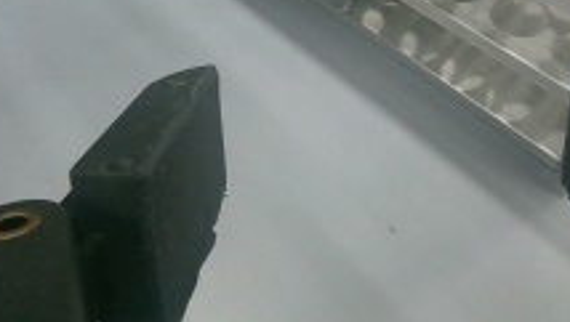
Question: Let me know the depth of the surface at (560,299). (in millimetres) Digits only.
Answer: 167

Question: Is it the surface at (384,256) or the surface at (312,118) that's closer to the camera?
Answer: surface at (384,256)

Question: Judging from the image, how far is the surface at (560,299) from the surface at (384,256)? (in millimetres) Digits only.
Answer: 54

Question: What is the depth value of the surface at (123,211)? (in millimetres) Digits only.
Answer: 74

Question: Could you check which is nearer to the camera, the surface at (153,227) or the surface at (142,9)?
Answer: surface at (153,227)

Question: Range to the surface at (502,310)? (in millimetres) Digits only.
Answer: 168

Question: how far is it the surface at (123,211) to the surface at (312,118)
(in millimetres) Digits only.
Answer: 147

